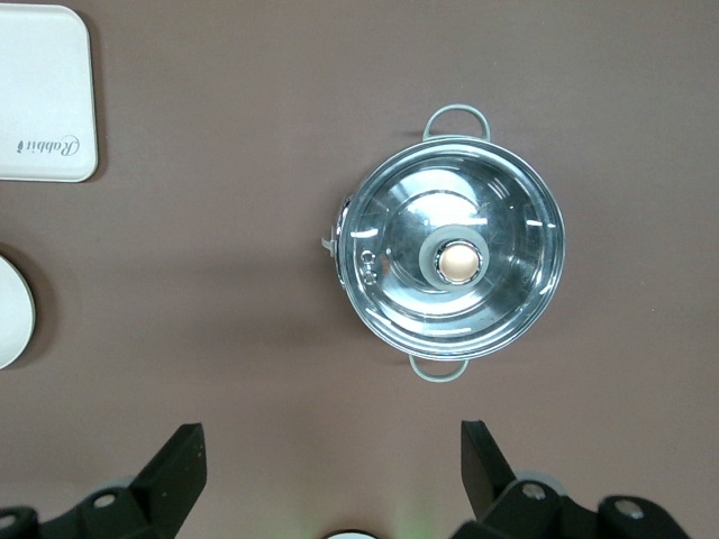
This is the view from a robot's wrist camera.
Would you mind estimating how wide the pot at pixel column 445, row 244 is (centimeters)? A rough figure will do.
Around 24cm, I'd say.
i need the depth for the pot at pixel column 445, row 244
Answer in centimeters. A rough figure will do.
I'd say 42cm.
